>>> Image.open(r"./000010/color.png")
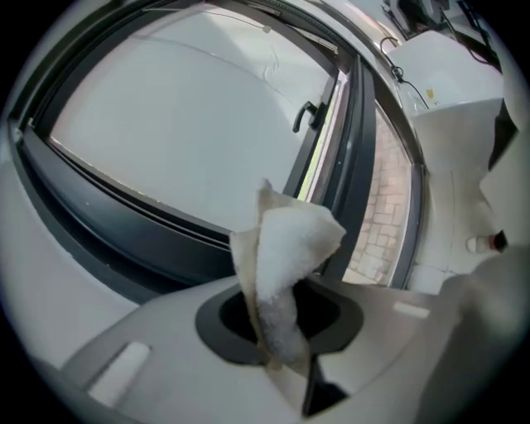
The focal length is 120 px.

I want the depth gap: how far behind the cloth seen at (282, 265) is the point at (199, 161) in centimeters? roughly 12.6 cm
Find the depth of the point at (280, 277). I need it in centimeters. roughly 7.1 cm
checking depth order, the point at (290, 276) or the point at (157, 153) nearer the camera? the point at (290, 276)
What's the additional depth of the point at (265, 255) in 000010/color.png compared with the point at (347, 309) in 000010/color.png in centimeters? roughly 2.9 cm
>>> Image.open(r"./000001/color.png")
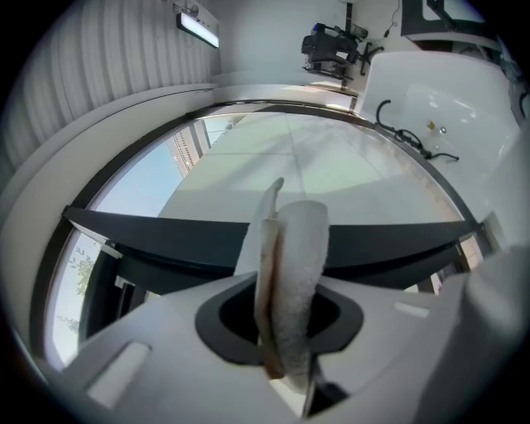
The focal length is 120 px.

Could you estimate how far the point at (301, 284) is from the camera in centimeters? roughly 7.7 cm
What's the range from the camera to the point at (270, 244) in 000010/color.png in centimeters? roughly 7.6 cm
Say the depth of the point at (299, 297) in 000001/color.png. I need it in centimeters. roughly 7.6 cm
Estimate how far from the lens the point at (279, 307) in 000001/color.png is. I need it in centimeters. roughly 7.7 cm
